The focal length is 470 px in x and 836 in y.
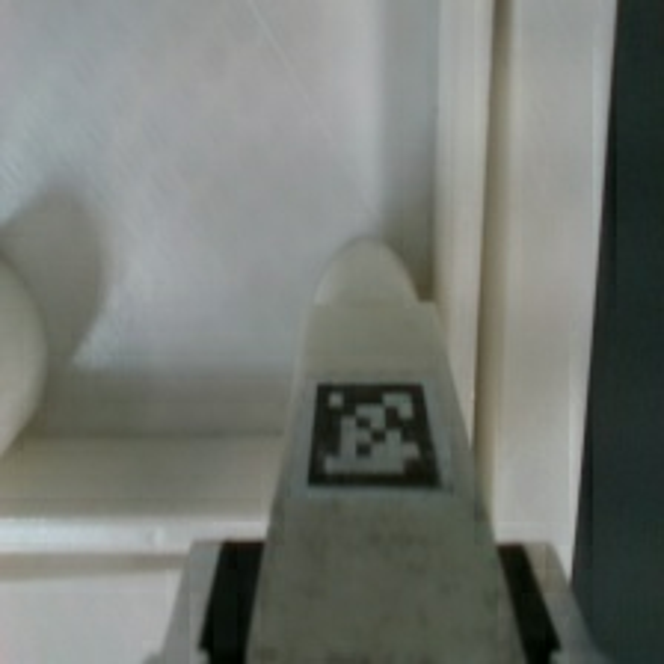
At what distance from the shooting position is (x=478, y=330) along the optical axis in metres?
0.118

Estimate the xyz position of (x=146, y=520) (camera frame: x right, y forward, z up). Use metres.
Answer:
(-0.048, 0.118, -0.027)

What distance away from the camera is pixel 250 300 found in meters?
0.138

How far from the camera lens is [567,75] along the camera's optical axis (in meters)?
0.099

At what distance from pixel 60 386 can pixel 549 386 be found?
0.133 m

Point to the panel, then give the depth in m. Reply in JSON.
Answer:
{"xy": [208, 179], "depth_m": 0.131}

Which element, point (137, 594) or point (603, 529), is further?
point (603, 529)

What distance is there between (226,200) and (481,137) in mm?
69

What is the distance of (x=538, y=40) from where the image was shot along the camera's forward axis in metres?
0.098

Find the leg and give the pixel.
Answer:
(377, 416)

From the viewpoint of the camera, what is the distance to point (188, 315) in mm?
139

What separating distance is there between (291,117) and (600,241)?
89 millimetres

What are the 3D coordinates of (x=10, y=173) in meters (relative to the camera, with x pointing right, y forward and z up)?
(-0.092, 0.132, 0.024)

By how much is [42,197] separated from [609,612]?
193 millimetres

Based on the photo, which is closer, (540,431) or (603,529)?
(540,431)

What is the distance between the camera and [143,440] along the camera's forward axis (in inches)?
5.24

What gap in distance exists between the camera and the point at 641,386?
0.142 meters

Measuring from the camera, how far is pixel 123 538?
4.66 inches

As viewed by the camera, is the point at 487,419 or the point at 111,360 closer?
the point at 487,419
